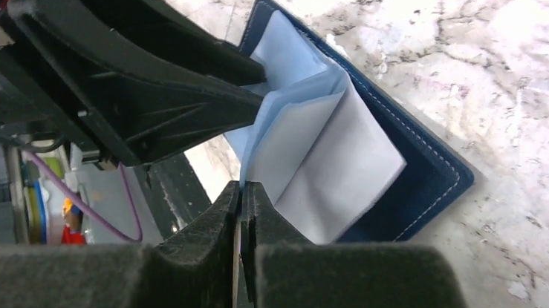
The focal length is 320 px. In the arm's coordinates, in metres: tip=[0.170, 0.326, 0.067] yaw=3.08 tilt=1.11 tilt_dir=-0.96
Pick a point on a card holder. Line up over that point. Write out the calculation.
Card holder: pixel (434, 178)
Spot straight below the gripper: (284, 179)
Error right in the picture ≈ 0.063 m
Error up in the picture ≈ 0.007 m
Picture right, in the arm's axes = (cos(yaw), sin(yaw)) = (cos(3.08), sin(3.08)) = (-0.998, 0.062)
Picture up, in the arm's axes = (-sin(yaw), cos(yaw)) = (-0.062, -0.998)
Move = error right × picture right + error up × picture up = 0.063 × (-0.998, 0.062) + 0.007 × (-0.062, -0.998) = (-0.063, -0.003) m
New position = tip + move = (0.170, 0.326) + (-0.063, -0.003) = (0.107, 0.323) m
Distance to move = √((-0.063)² + (-0.003)²) = 0.063 m
Lined up already (within 0.02 m)? 0.063 ≥ 0.02, so no
